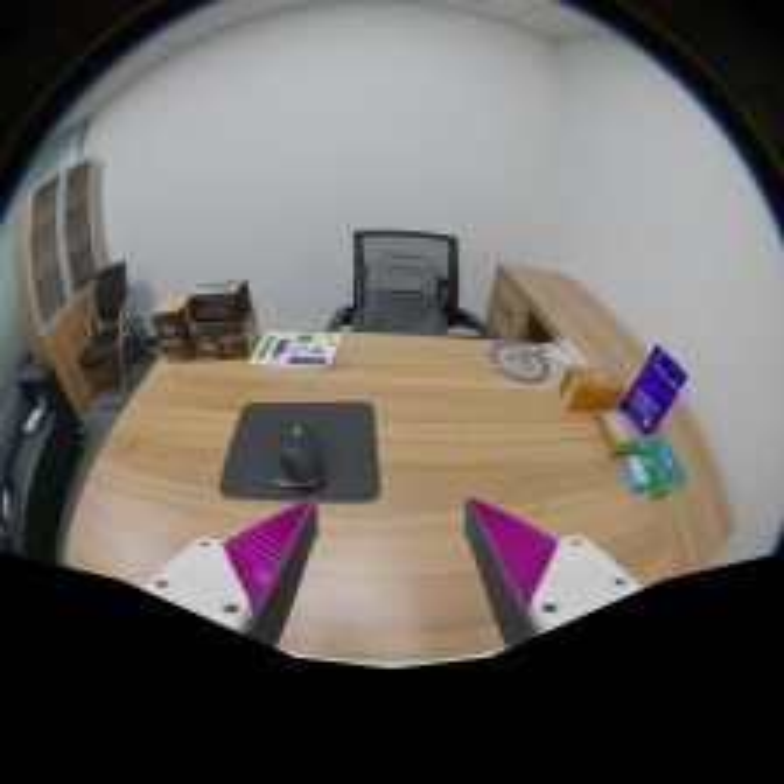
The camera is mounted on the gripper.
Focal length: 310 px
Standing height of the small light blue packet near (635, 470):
2.3 cm
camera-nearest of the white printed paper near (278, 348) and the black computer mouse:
The black computer mouse
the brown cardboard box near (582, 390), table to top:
8.0 cm
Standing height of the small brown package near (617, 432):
3.5 cm
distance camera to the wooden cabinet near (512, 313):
123.6 cm
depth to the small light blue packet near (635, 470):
44.8 cm
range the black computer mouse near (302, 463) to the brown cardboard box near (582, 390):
56.2 cm
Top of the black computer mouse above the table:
3.0 cm
